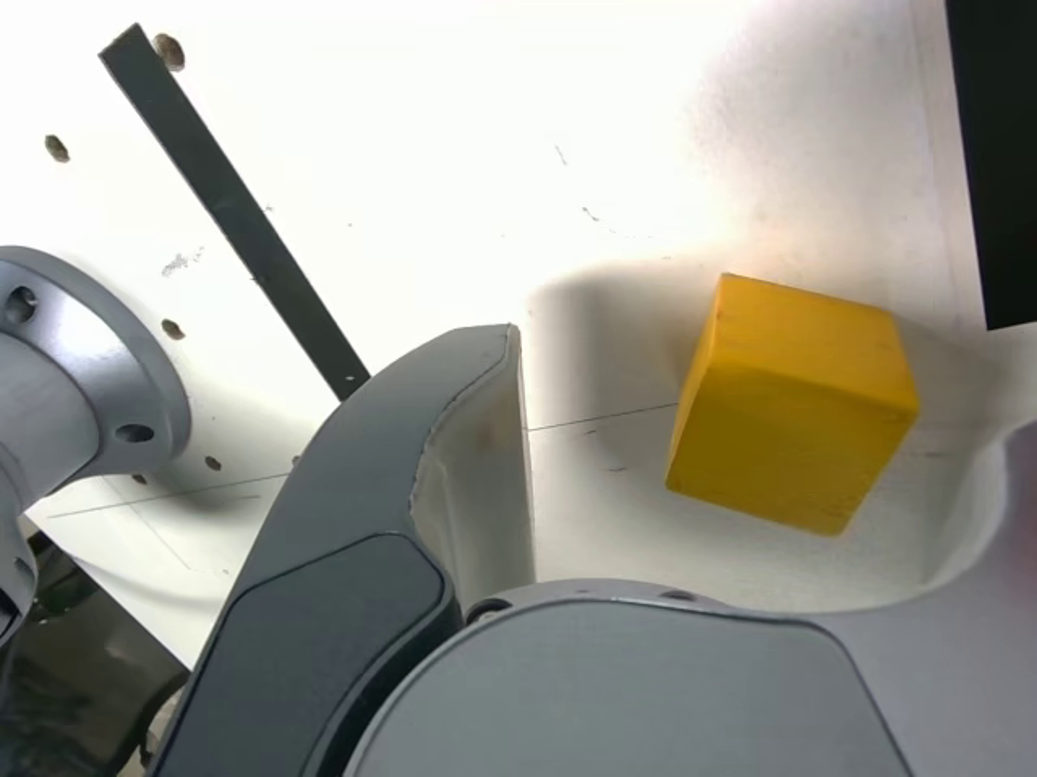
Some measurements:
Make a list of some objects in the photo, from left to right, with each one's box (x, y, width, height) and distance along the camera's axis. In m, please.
- black strip: [100, 24, 269, 376]; 0.174 m
- yellow cube: [666, 275, 253, 259]; 0.121 m
- black strip: [946, 0, 91, 329]; 0.115 m

